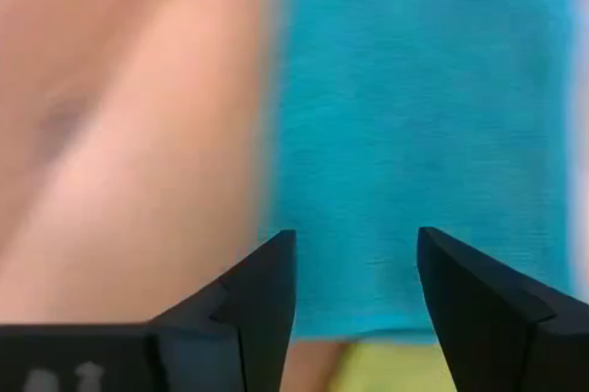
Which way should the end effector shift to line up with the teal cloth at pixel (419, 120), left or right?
Right.
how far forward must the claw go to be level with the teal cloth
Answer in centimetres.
6.5 cm.
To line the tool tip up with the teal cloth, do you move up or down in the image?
Up.
